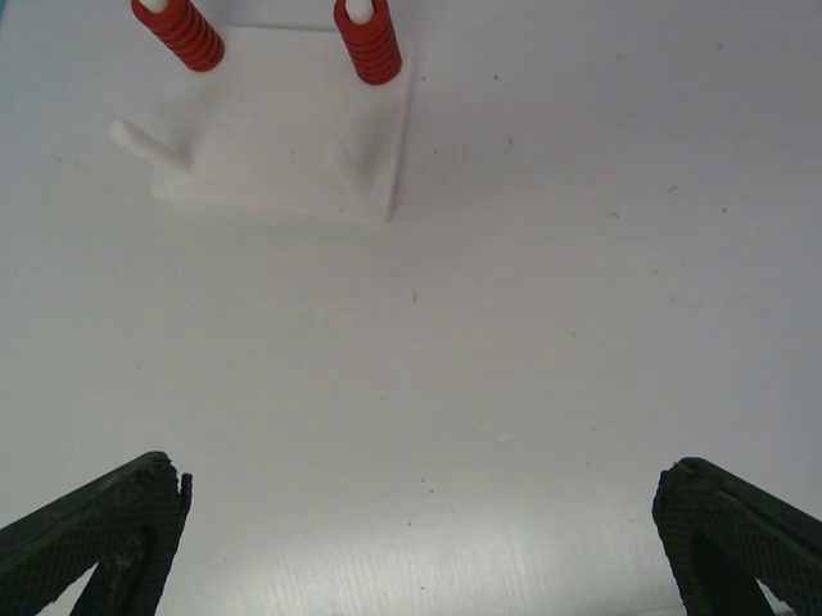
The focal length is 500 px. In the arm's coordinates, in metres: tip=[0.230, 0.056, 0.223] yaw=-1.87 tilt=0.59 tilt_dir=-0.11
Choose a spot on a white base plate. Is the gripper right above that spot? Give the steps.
White base plate: pixel (261, 118)
Spot straight below the gripper: (460, 406)
Gap right in the image ≈ -0.127 m
Gap up in the image ≈ 0.191 m
Image right, in the arm's axes = (cos(yaw), sin(yaw)) = (cos(-1.87), sin(-1.87)) = (-0.295, -0.956)
Image up, in the arm's axes = (-sin(yaw), cos(yaw)) = (0.956, -0.295)
Move = gap right × image right + gap up × image up = -0.127 × (-0.295, -0.956) + 0.191 × (0.956, -0.295) = (0.220, 0.065) m
Target = tip + move = (0.230, 0.056) + (0.220, 0.065) = (0.450, 0.121) m
Distance to move = √(0.220² + 0.065²) = 0.229 m
Lined up (within 0.02 m)? 0.229 ≥ 0.02, so no
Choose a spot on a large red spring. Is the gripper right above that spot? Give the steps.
Large red spring: pixel (369, 41)
Spot straight below the gripper: (460, 406)
Gap right in the image ≈ -0.044 m
Gap up in the image ≈ 0.206 m
Image right, in the arm's axes = (cos(yaw), sin(yaw)) = (cos(-1.87), sin(-1.87)) = (-0.295, -0.956)
Image up, in the arm's axes = (-sin(yaw), cos(yaw)) = (0.956, -0.295)
Move = gap right × image right + gap up × image up = -0.044 × (-0.295, -0.956) + 0.206 × (0.956, -0.295) = (0.210, -0.019) m
Target = tip + move = (0.230, 0.056) + (0.210, -0.019) = (0.440, 0.037) m
Distance to move = √(0.210² + (-0.019)²) = 0.211 m
Lined up (within 0.02 m)? 0.211 ≥ 0.02, so no
